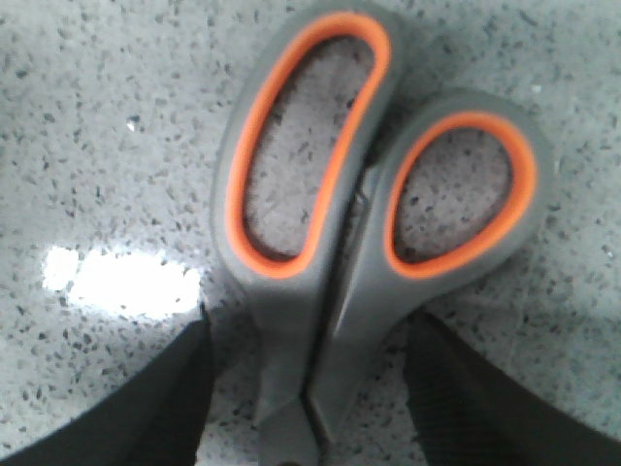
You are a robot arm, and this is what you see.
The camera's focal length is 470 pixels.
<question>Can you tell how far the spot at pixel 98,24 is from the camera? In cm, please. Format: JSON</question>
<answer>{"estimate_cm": 12.2}</answer>
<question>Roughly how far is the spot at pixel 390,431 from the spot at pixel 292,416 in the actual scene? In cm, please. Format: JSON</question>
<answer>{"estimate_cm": 2.8}</answer>
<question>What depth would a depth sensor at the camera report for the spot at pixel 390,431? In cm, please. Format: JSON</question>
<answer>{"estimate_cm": 12.9}</answer>
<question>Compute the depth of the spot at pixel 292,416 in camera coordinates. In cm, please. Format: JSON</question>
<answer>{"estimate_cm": 12.1}</answer>
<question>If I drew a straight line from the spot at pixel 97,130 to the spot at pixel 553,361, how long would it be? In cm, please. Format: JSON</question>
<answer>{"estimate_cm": 13.5}</answer>
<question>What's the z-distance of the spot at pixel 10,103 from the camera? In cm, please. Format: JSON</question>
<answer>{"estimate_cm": 12.3}</answer>
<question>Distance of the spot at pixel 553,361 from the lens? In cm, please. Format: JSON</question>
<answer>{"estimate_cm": 12.9}</answer>
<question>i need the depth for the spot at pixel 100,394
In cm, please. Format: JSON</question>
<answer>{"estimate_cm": 12.7}</answer>
